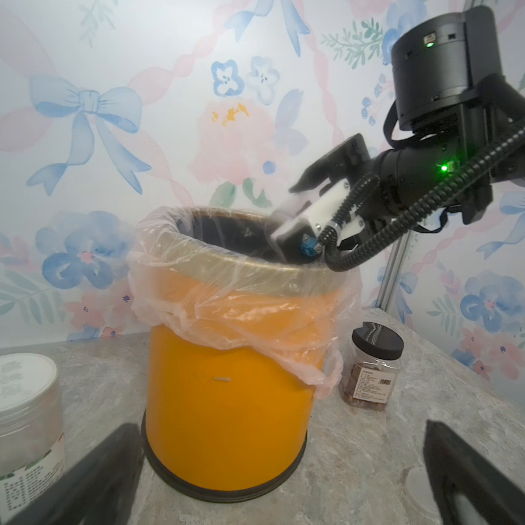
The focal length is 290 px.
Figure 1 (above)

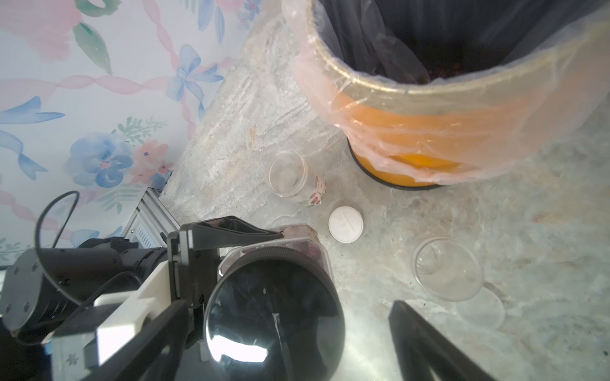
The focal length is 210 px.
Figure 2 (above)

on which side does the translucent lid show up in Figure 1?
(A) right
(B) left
(B) left
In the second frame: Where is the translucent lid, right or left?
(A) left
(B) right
(B) right
